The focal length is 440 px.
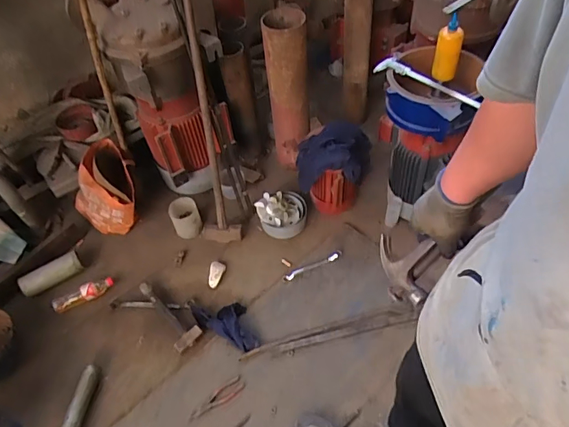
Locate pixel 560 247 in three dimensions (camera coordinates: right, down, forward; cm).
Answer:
(17.6, 2.2, 28.2)

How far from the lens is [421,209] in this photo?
0.70m

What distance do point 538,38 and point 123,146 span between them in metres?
1.63

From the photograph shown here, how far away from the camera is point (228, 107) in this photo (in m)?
1.69

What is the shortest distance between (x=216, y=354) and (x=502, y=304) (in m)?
1.23

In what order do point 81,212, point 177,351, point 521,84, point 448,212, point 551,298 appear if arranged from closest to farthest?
point 551,298
point 521,84
point 448,212
point 177,351
point 81,212

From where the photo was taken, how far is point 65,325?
1.58 metres

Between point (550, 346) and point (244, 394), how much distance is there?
119.9 cm

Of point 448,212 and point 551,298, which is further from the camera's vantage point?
point 448,212

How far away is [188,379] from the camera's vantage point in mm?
1415

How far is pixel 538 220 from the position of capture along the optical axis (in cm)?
31.1

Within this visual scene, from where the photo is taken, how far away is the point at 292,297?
1.57 meters

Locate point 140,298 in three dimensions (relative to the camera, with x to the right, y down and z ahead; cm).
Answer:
(-53.1, 31.3, 162.0)

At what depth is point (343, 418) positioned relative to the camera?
1.31m

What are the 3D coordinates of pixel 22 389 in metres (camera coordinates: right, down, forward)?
(-0.858, 0.574, 1.435)

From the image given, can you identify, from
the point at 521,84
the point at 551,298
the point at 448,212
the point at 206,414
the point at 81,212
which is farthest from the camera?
the point at 81,212

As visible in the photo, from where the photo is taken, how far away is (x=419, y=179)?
1.60m

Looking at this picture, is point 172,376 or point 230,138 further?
point 230,138

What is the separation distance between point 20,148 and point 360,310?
1.57 meters

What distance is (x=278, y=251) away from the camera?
169.5 centimetres

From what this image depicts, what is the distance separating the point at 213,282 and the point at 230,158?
19.82 inches

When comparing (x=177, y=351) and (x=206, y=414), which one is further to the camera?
(x=177, y=351)

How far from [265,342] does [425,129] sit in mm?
860
